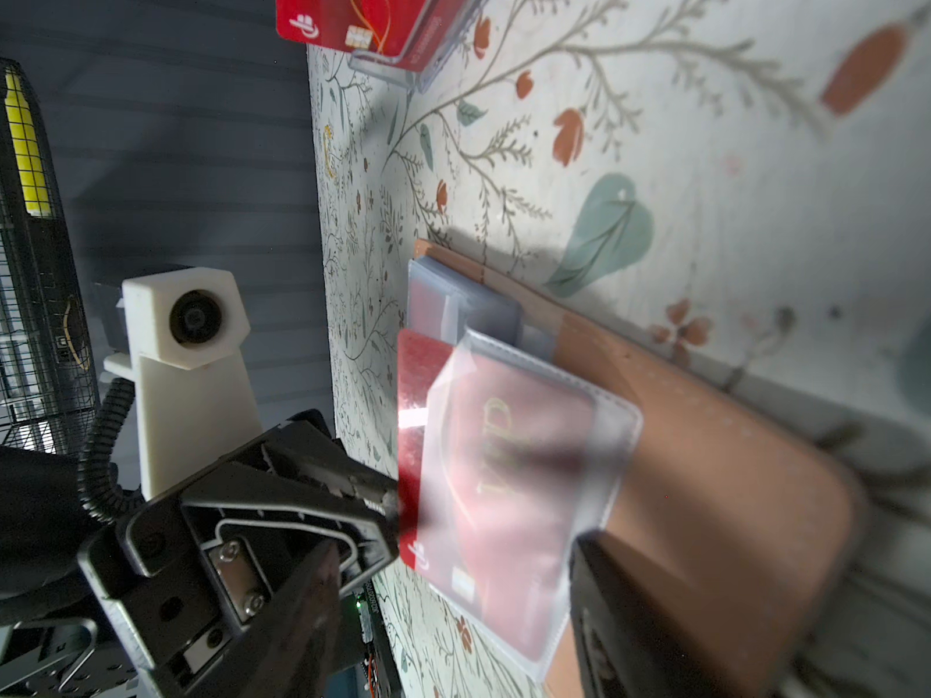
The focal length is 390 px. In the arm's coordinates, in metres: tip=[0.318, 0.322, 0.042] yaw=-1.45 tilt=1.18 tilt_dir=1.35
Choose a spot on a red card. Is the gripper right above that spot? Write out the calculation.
Red card: pixel (420, 423)
Going straight down, the gripper lands at: (527, 540)
Gap right in the picture ≈ -0.027 m
Gap up in the picture ≈ 0.024 m
Picture right, in the arm's axes = (cos(yaw), sin(yaw)) = (cos(-1.45), sin(-1.45)) = (0.121, -0.993)
Picture up, in the arm's axes = (-sin(yaw), cos(yaw)) = (0.993, 0.121)
Move = gap right * picture right + gap up * picture up = -0.027 * (0.121, -0.993) + 0.024 * (0.993, 0.121) = (0.021, 0.030) m
New position = tip + move = (0.318, 0.322) + (0.021, 0.030) = (0.339, 0.352) m
Distance to move = sqrt(0.021^2 + 0.030^2) = 0.037 m
Lined up (within 0.02 m)? 0.037 >= 0.02, so no
